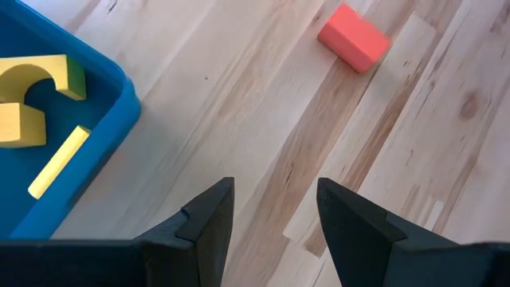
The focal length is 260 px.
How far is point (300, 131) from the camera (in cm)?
25.7
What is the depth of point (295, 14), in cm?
27.0
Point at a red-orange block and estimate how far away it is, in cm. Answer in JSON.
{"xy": [349, 35], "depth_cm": 24.2}
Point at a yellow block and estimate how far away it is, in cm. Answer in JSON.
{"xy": [21, 119], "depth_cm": 19.8}
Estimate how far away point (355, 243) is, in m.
0.075
